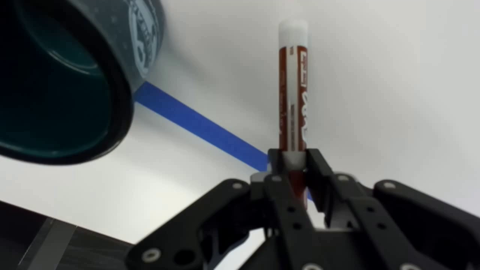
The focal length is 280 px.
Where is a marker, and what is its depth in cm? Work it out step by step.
Location: (294, 27)
Endpoints: (279, 113), (306, 113)
Span in pixels = 306 - 279 = 27 px
Actual span: about 1.6 cm
Distance = focal length * actual span / span in pixels = 280 * 1.6 / 27 = 16.6 cm
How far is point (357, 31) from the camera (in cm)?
19.4
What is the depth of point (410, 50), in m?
0.20
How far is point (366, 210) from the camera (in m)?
0.10
